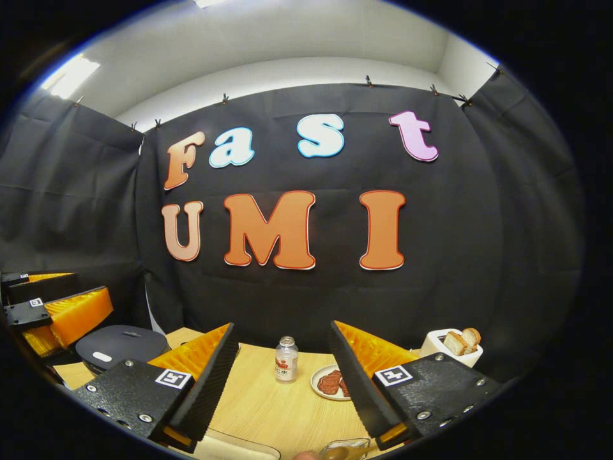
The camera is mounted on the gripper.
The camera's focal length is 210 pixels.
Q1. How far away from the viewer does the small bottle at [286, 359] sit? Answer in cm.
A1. 43.2 cm.

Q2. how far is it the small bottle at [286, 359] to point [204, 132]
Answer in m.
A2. 1.105 m.

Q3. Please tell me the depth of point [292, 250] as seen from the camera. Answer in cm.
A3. 71.4 cm.

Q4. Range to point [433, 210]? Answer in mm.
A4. 640 mm.

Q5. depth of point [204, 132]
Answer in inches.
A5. 32.0 in.

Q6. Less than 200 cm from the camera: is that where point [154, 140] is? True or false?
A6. True.

